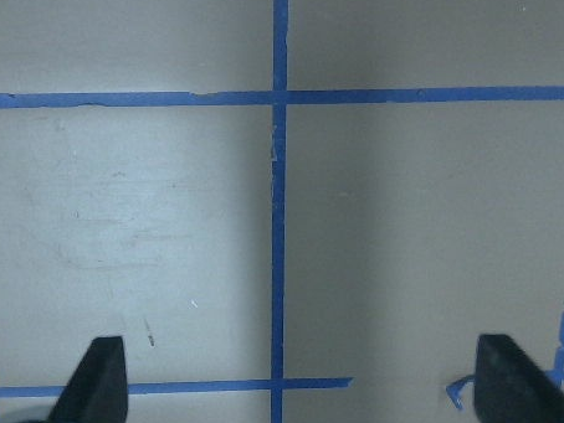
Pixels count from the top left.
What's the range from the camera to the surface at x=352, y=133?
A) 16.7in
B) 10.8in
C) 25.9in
A) 16.7in
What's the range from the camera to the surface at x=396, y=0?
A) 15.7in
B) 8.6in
A) 15.7in
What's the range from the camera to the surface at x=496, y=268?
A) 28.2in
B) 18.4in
B) 18.4in
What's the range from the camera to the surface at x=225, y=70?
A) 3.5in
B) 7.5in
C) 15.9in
C) 15.9in
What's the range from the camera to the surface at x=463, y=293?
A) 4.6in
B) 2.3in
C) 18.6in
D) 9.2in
C) 18.6in
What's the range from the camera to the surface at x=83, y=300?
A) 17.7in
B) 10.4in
A) 17.7in
